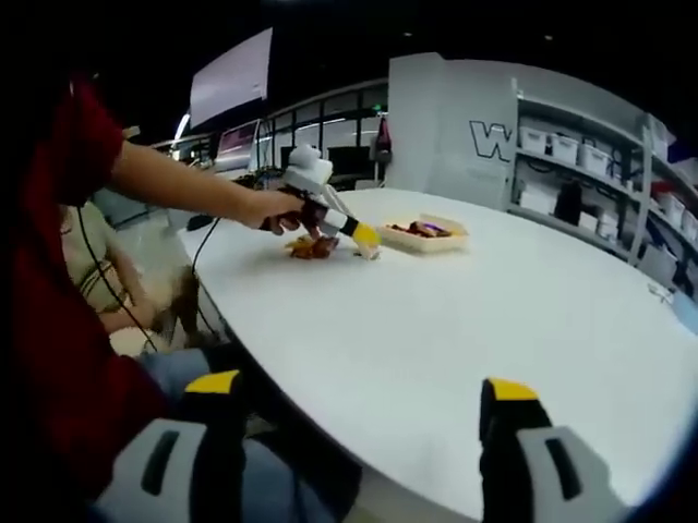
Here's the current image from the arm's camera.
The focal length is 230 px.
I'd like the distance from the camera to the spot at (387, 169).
Judging by eye, the spot at (387, 169) is 8.7 feet from the camera.
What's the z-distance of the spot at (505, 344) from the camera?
Measured from the camera, the spot at (505, 344) is 0.6 feet away.
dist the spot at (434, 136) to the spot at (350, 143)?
The straight-line distance between the spot at (434, 136) and the spot at (350, 143) is 5.2 feet.
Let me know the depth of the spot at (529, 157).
The distance from the camera to the spot at (529, 157) comes out to 4.8 feet.
